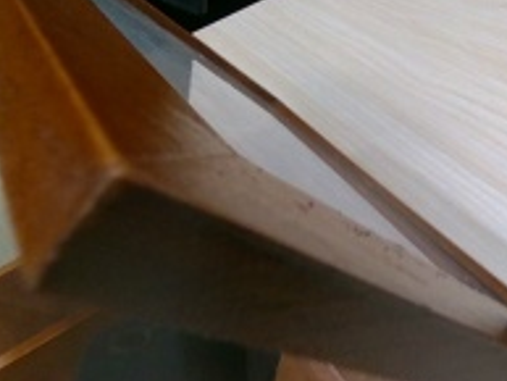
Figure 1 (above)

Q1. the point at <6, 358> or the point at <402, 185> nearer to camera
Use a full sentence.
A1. Comparing how far the point at <6, 358> and the point at <402, 185> are from the camera, the nearer is the point at <6, 358>.

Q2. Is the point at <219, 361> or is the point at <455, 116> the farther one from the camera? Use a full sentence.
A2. In terms of distance to the camera, between the point at <219, 361> and the point at <455, 116> the larger belongs to the point at <455, 116>.

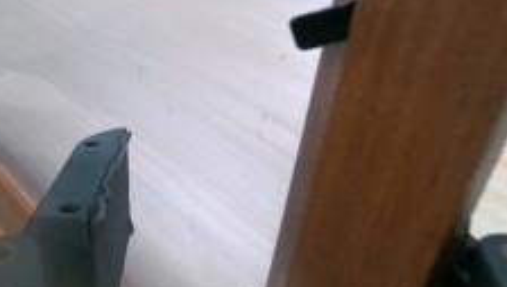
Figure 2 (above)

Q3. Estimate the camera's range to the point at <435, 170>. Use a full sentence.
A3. The camera depth at the point at <435, 170> is 56 millimetres.

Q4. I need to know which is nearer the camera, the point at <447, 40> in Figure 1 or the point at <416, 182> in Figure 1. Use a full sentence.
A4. Looking at the point at <447, 40> in Figure 1 and the point at <416, 182> in Figure 1, the camera sits closer to the point at <416, 182> in Figure 1.

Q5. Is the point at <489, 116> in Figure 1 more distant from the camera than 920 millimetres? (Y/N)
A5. N.

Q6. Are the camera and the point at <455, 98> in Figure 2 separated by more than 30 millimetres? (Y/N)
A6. Y.

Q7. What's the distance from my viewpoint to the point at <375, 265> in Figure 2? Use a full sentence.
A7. The point at <375, 265> in Figure 2 lies at roughly 64 millimetres from the camera.

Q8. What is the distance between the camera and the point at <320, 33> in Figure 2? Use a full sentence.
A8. From the look of it, the point at <320, 33> in Figure 2 is 56 millimetres from the camera.

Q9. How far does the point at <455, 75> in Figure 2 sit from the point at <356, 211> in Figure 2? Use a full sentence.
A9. A straight line from the point at <356, 211> in Figure 2 to the point at <455, 75> in Figure 2 would be 20 millimetres long.

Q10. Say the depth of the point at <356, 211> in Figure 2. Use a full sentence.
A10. The camera depth at the point at <356, 211> in Figure 2 is 63 millimetres.

